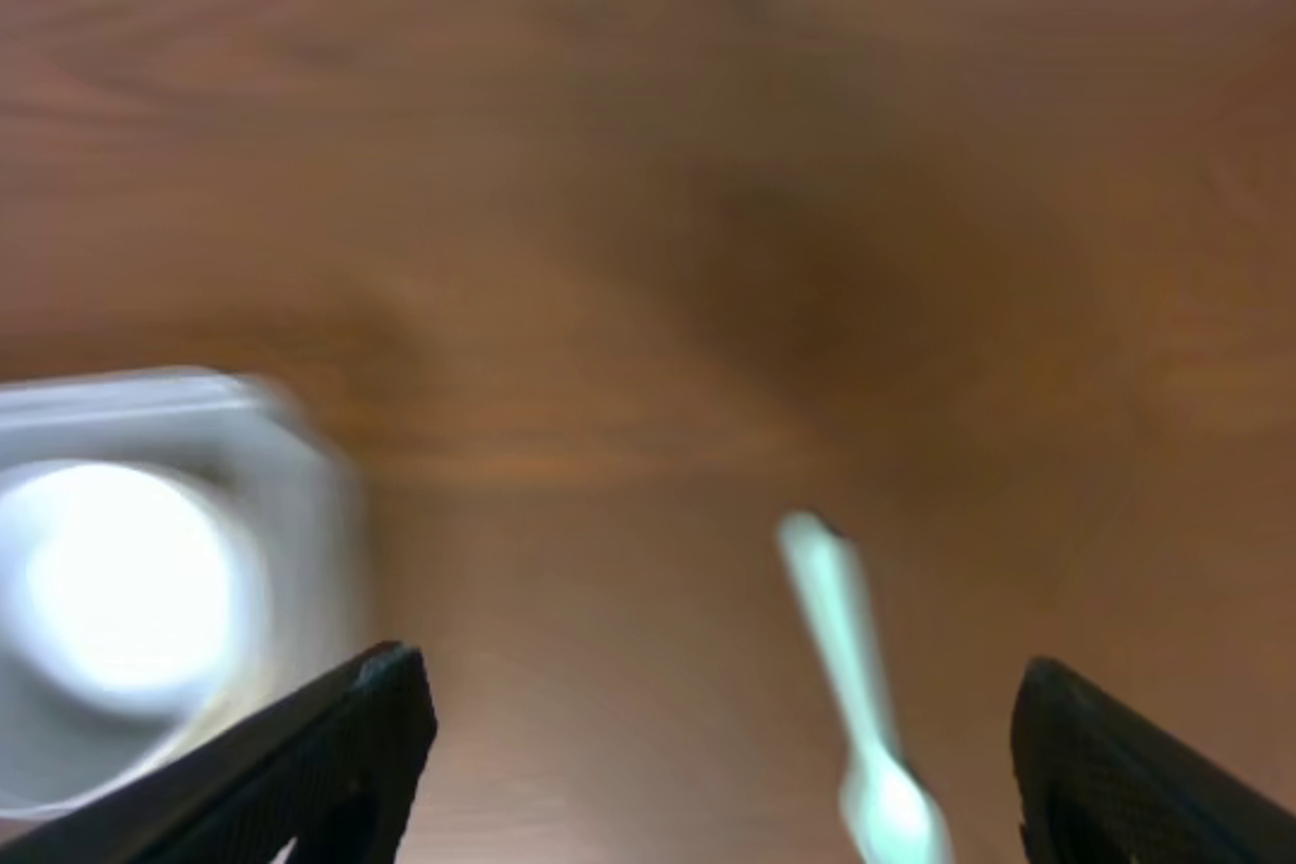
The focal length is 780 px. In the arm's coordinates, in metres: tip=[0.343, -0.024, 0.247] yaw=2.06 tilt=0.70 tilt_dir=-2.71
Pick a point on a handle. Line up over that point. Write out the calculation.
Handle: at (817, 550)
Going straight down, the gripper lands at: (682, 663)
Error right in the image: about 0.060 m
Error up in the image: about 0.049 m
Image right, in the arm's axes = (cos(yaw), sin(yaw)) = (cos(2.06), sin(2.06)) = (-0.470, 0.883)
Image up, in the arm's axes = (-sin(yaw), cos(yaw)) = (-0.883, -0.470)
Move = error right * image right + error up * image up = 0.060 * (-0.470, 0.883) + 0.049 * (-0.883, -0.470) = (-0.071, 0.030) m
Target = tip + move = (0.343, -0.024) + (-0.071, 0.030) = (0.272, 0.006) m
Distance to move = sqrt((-0.071)^2 + 0.030^2) = 0.077 m
Lined up already (within 0.02 m)? 0.077 >= 0.02, so no
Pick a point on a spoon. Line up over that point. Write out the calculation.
Spoon: at (891, 814)
Going straight down, the gripper lands at: (682, 663)
Error right in the image: about 0.089 m
Error up in the image: about -0.061 m
Image right, in the arm's axes = (cos(yaw), sin(yaw)) = (cos(2.06), sin(2.06)) = (-0.470, 0.883)
Image up, in the arm's axes = (-sin(yaw), cos(yaw)) = (-0.883, -0.470)
Move = error right * image right + error up * image up = 0.089 * (-0.470, 0.883) + (-0.061) * (-0.883, -0.470) = (0.012, 0.107) m
Target = tip + move = (0.343, -0.024) + (0.012, 0.107) = (0.355, 0.083) m
Distance to move = sqrt(0.012^2 + 0.107^2) = 0.108 m
Lined up already (within 0.02 m)? 0.108 >= 0.02, so no
